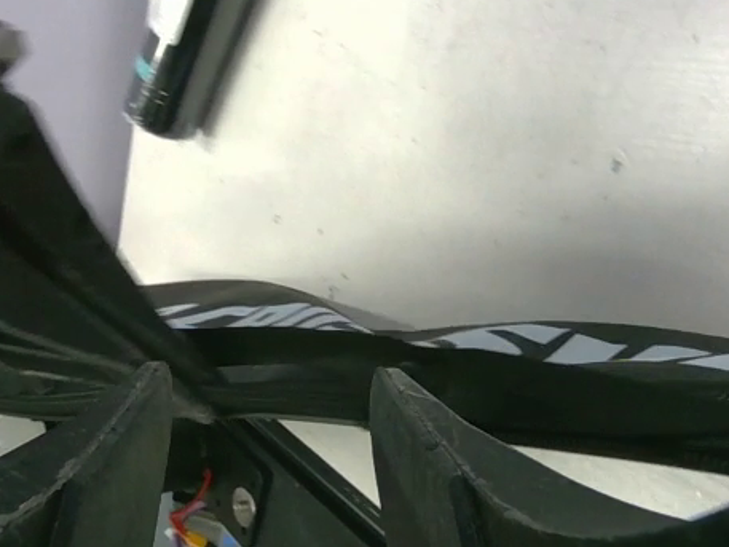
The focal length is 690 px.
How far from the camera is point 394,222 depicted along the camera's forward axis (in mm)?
412

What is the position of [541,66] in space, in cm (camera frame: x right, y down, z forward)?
(8.2, -9.7, 33.9)

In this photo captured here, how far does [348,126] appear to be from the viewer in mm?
443

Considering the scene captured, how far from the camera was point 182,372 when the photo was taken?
215mm

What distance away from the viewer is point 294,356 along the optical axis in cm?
21.6

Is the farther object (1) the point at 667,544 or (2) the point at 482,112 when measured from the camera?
(2) the point at 482,112

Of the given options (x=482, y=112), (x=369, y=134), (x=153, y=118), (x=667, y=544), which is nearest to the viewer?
(x=667, y=544)

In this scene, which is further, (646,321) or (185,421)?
(185,421)

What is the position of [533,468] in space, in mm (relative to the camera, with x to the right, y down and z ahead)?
(21, 25, 92)

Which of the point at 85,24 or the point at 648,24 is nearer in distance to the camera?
the point at 648,24

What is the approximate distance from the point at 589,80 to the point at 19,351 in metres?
0.26

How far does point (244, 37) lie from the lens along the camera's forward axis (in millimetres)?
536

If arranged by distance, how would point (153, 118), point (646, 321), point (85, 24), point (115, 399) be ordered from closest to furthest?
point (115, 399), point (646, 321), point (153, 118), point (85, 24)

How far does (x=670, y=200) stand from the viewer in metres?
0.29

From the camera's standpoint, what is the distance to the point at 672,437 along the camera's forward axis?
0.17 metres

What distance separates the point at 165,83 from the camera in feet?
1.72

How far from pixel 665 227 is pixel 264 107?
31.4cm

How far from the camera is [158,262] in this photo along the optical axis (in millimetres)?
648

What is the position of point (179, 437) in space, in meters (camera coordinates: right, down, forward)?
(-0.147, 0.131, 0.534)

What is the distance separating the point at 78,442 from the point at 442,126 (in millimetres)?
320

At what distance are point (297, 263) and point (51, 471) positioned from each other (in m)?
0.40

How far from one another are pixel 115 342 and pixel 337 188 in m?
0.27

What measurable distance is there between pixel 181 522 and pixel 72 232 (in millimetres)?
428
